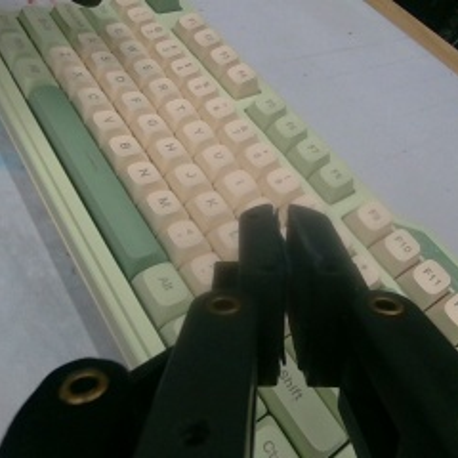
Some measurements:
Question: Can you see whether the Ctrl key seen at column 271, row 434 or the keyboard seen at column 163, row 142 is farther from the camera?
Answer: keyboard

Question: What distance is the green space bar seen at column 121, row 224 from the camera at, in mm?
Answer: 172

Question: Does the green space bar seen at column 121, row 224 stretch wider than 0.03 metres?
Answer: no

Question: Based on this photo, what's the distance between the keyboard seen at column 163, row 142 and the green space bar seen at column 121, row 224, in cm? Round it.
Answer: 5

